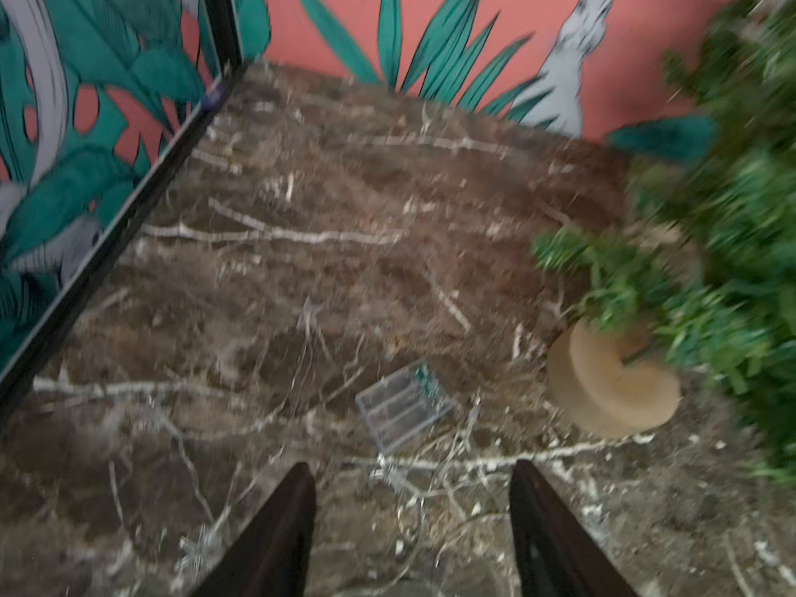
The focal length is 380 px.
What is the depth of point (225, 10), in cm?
56.9
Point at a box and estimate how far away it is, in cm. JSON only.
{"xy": [405, 406], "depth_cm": 35.1}
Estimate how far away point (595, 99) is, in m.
0.624
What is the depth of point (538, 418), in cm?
36.7
